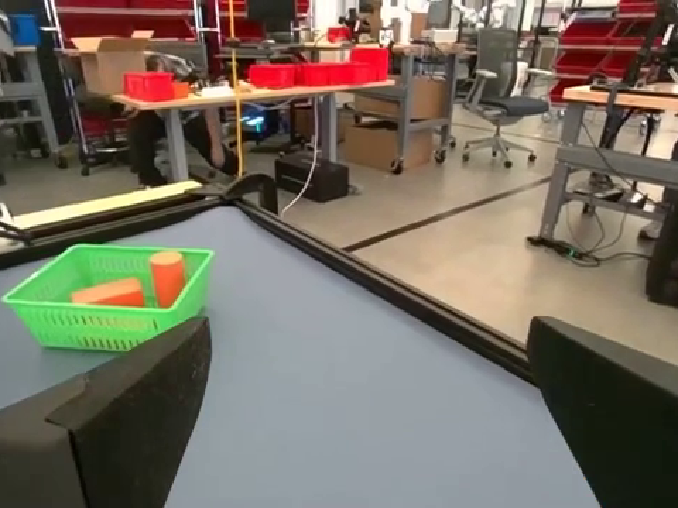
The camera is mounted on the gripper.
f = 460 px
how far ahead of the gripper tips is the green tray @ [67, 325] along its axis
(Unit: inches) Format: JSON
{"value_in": 9.5}
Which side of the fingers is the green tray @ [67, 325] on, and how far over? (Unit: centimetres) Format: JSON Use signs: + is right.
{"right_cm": -23.0}
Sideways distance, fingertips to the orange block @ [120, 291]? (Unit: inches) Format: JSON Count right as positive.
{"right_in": -8.2}
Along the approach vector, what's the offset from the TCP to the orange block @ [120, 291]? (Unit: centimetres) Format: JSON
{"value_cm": 29.6}
